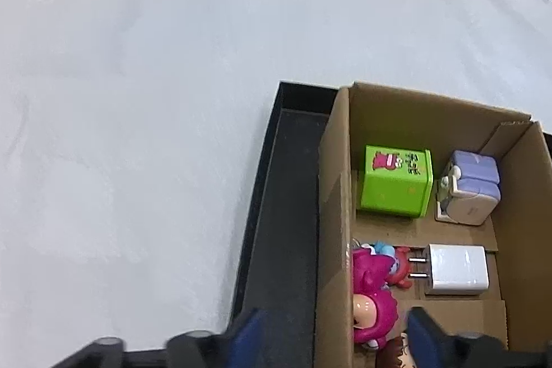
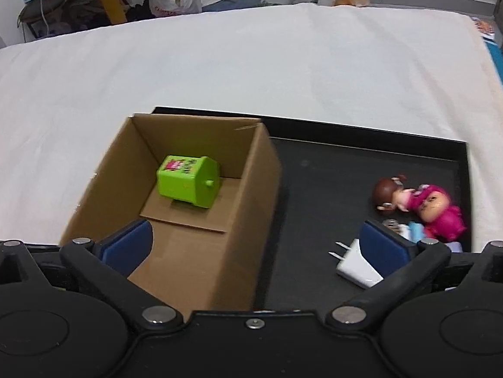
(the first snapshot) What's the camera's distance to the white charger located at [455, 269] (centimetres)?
30.2
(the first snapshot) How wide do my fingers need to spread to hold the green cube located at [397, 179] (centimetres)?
5.1
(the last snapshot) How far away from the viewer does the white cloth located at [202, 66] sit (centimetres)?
53.6
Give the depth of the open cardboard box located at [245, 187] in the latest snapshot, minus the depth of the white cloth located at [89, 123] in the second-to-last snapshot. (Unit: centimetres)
-8.8
